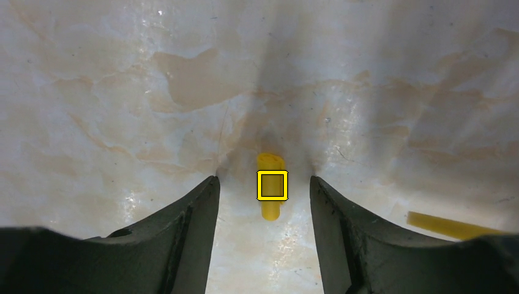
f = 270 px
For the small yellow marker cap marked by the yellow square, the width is 15mm.
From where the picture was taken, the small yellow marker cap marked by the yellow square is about 146mm away.
